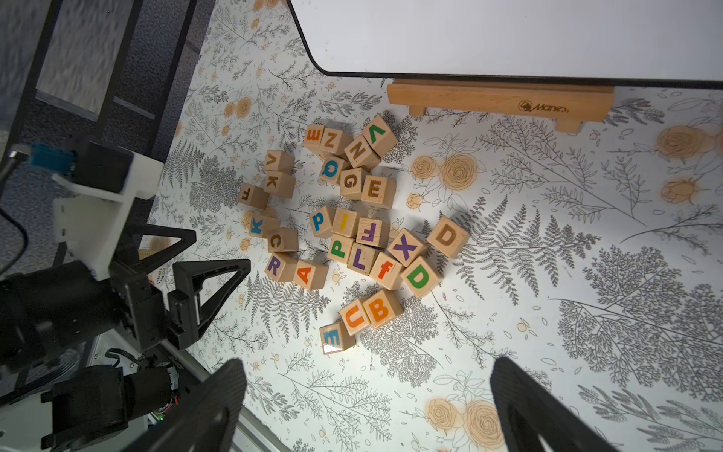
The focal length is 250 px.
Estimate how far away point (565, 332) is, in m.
0.226
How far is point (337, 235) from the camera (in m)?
0.308
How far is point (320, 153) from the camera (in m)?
0.358
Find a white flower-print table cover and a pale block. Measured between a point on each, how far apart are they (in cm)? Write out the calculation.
White flower-print table cover: pixel (581, 287), depth ≈ 22.6 cm
Pale block: pixel (420, 277), depth ≈ 25.8 cm
Offset across the image ≈ 13.6 cm
Depth offset = 25.8 − 22.6 = 3.2 cm
Distance = √(offset across the image² + depth offset²) = √(13.6² + 3.2²) = 14.0 cm
